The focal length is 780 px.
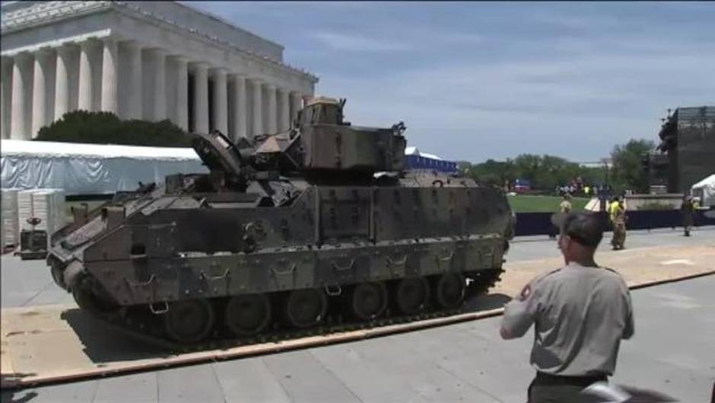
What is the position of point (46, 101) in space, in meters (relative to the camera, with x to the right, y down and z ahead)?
(-25.35, -8.11, 63.78)

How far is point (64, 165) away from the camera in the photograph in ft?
90.8

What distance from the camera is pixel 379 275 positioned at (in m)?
10.4

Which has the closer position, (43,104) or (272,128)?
(43,104)

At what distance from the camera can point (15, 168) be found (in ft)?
82.2

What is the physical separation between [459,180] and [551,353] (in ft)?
28.2

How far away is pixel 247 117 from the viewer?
7625 cm

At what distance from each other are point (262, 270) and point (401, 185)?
2954 mm

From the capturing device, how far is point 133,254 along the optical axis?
28.2 feet

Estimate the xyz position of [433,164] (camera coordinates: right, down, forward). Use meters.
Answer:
(3.37, -1.64, 34.53)

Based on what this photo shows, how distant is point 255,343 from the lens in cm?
916

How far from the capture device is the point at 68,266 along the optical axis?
8695 mm

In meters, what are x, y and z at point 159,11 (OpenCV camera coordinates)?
(-14.57, -13.93, 57.62)

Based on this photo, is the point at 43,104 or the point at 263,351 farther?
the point at 43,104

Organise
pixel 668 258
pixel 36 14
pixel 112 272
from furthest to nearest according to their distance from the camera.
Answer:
pixel 36 14
pixel 668 258
pixel 112 272

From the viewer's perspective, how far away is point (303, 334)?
380 inches

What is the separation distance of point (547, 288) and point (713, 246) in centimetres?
752

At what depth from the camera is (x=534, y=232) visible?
84.5 feet

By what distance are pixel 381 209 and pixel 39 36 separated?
187ft

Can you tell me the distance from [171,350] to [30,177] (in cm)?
1934

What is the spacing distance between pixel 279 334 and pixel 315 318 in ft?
2.09

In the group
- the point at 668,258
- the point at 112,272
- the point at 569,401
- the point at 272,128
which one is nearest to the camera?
the point at 569,401
